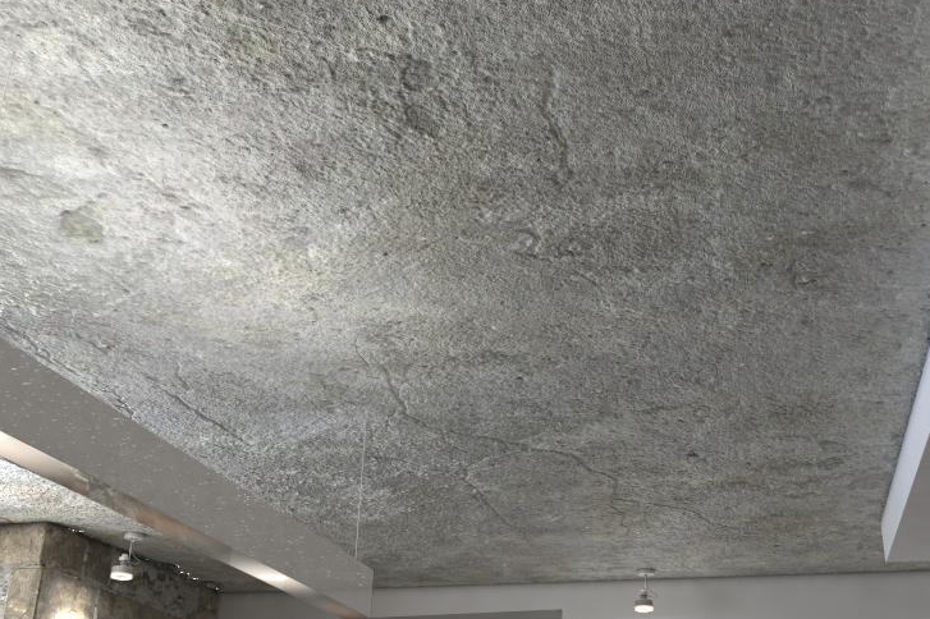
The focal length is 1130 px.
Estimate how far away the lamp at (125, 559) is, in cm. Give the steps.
Edge pixels: (134, 531), (119, 581)
Actual span ≈ 18.8 cm
Span in pixels = sqrt((134 - 119)^2 + (581 - 531)^2) = 52 px
Distance = focal length * actual span / span in pixels = 1130 * 18.8 / 52 = 408.5 cm
